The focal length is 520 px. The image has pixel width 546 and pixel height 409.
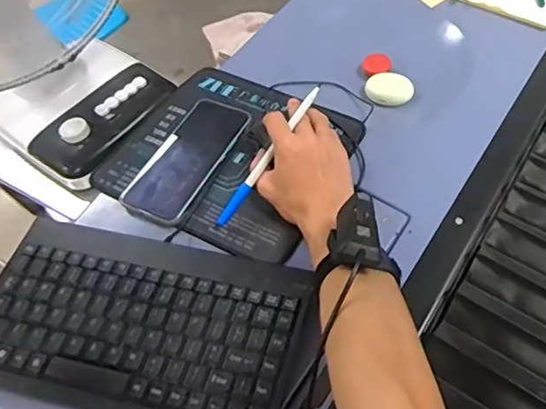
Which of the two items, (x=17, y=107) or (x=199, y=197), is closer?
(x=199, y=197)

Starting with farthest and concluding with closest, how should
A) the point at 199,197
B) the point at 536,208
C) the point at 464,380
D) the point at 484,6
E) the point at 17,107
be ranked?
the point at 17,107 > the point at 484,6 > the point at 199,197 > the point at 536,208 > the point at 464,380

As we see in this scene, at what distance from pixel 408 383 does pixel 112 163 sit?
17.66 inches

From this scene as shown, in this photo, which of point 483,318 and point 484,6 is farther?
point 484,6

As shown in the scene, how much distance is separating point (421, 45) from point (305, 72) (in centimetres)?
16.5

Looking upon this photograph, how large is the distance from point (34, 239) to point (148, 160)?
0.436 feet

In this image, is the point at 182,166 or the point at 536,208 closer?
the point at 536,208

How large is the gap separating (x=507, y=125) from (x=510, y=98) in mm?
44

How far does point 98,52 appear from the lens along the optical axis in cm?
107.6

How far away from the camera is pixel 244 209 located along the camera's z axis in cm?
56.8

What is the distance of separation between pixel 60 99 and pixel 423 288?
81.1 cm

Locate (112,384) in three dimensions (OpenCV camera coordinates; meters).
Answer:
(-0.126, 0.144, 0.491)

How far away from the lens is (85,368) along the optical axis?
1.646 ft

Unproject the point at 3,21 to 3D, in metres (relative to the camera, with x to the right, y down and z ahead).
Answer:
(-0.377, -0.268, 0.801)

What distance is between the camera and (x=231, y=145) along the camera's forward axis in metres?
0.612

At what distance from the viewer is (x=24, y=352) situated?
52.0 cm

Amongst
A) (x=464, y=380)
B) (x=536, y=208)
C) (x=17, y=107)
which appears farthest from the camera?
(x=17, y=107)

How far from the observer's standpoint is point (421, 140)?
58.9cm

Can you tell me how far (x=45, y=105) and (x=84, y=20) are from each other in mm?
218

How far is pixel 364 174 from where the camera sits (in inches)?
22.41

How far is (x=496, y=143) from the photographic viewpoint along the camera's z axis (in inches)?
21.96

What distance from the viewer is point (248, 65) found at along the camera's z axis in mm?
696

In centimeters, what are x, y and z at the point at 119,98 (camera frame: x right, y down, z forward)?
(-27.2, -20.0, 100.0)
